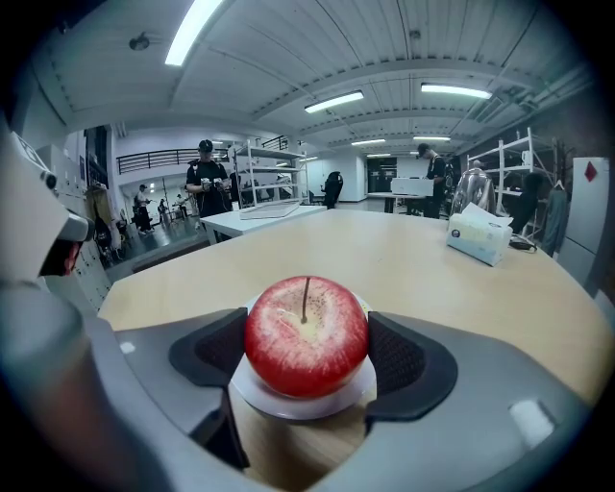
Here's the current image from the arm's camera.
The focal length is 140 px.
Is the red apple at (306, 336) nearer to the point the photo was taken from than point (283, 155)? -> Yes.
Depth of point (387, 123) from the viewer? -> Around 3.24 m.
How far away does point (315, 131) sit from the point where this was shot? -> Around 3.72 m.
Quick one: point (268, 110) nearer the lens than point (282, 273)? -> No.
Is point (269, 271) more distant from the camera than 0.2 m? -> Yes.
Check whether the distance from the camera to point (356, 173) exceeds 3.3 m. -> Yes.
If you measured straight from the red apple at (306, 336) to point (269, 271) with a ruler, what would you get? -> Around 0.20 m.
